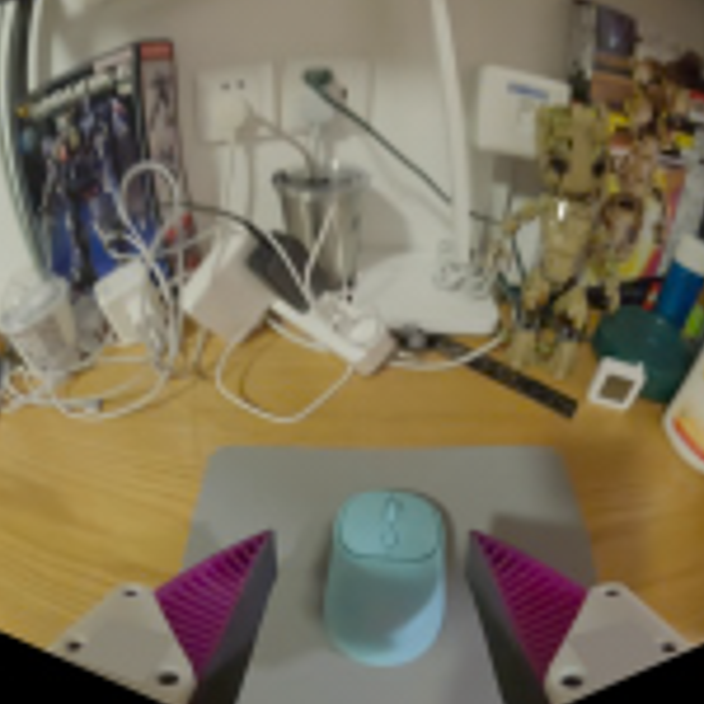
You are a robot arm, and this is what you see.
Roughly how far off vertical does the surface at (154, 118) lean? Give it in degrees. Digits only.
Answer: 2
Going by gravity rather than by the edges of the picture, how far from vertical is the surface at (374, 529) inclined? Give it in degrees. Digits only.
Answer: 81
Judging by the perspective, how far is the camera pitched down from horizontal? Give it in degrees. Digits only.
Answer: 41
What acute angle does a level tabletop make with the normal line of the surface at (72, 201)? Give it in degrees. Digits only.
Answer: 0
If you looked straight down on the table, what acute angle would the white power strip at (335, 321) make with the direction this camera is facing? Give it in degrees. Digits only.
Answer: 48
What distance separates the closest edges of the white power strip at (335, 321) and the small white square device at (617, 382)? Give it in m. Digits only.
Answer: 0.176
